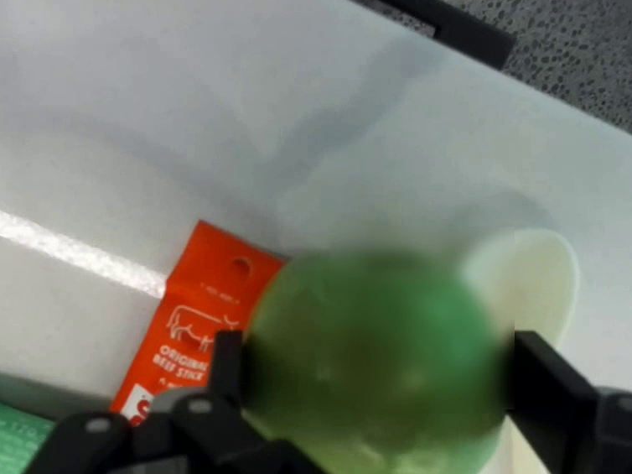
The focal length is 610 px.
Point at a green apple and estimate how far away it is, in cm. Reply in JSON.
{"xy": [375, 382], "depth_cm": 13.3}
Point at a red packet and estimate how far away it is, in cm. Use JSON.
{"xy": [222, 275], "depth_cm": 18.6}
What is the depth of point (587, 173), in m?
0.18
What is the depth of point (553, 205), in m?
0.18
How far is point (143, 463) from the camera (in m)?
0.11
